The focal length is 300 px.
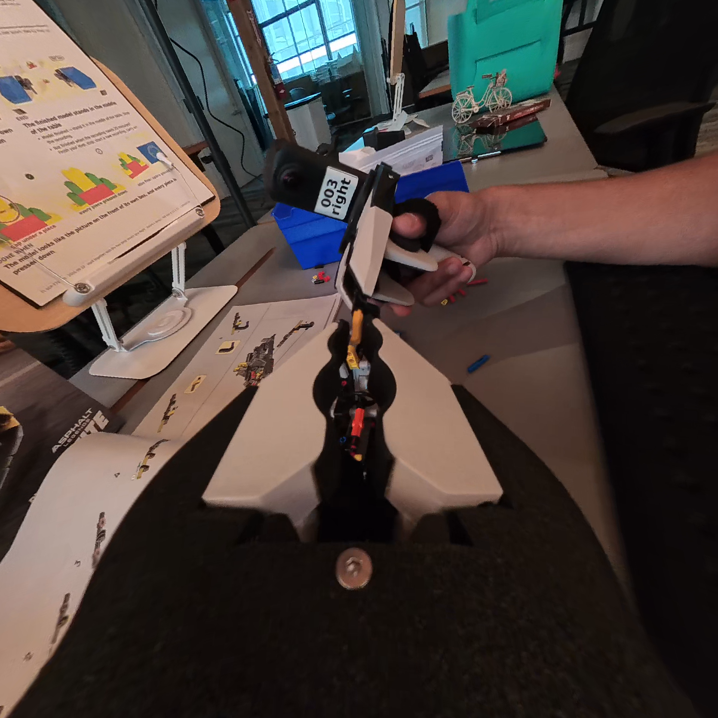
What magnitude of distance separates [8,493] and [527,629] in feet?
1.323

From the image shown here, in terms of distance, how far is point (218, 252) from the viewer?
2.363m

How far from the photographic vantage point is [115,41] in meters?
3.265

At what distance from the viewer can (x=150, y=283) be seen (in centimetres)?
239.5

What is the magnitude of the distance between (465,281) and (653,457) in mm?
168

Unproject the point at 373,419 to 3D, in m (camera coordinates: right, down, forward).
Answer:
(0.013, 0.052, 0.258)

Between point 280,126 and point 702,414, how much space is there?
4890 mm

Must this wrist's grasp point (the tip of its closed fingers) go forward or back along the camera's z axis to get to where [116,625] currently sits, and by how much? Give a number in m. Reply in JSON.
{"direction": "back", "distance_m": 0.107}

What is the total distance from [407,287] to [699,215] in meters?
0.247

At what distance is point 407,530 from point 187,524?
0.175m

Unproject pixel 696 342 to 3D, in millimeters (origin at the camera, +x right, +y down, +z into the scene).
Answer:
(244, -12, 218)

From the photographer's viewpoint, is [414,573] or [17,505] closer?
[414,573]

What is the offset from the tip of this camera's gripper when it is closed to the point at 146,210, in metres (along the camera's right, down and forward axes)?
(-0.278, -0.180, 0.241)

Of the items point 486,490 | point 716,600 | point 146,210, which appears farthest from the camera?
point 146,210

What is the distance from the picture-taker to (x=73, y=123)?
35.7 centimetres

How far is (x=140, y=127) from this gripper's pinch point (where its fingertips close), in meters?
0.501

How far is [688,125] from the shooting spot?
2.371ft

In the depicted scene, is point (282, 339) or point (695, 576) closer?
point (695, 576)

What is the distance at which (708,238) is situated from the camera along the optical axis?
255 millimetres

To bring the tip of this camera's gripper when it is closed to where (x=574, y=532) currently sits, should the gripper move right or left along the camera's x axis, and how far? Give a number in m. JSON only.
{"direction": "right", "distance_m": 0.042}

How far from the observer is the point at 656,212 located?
0.847 ft

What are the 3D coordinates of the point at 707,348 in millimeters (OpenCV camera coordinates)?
(246, -7, 213)

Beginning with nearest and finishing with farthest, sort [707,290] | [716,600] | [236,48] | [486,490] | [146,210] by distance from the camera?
[486,490]
[716,600]
[707,290]
[146,210]
[236,48]

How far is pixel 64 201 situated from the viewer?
0.335 meters

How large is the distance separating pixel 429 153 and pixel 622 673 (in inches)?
20.64

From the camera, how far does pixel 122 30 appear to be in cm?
330.7

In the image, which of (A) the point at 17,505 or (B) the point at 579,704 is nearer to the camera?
(B) the point at 579,704
